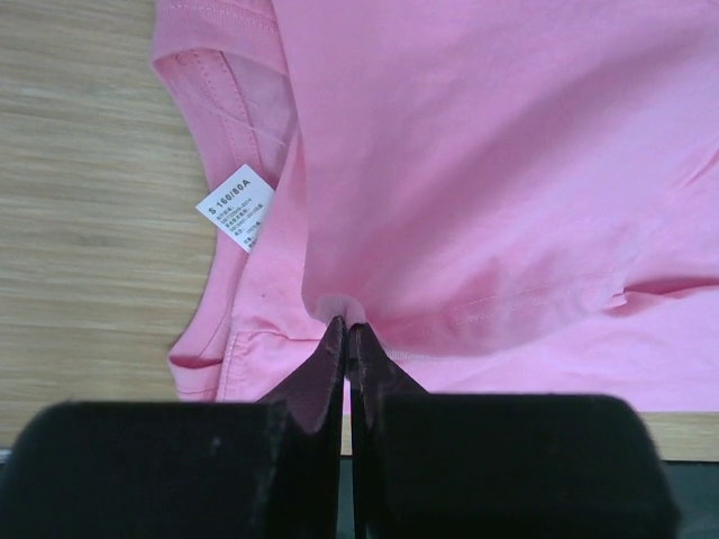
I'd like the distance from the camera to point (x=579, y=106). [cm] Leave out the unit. 17.8
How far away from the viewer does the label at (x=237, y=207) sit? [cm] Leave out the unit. 19.7
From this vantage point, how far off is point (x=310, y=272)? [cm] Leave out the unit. 19.9
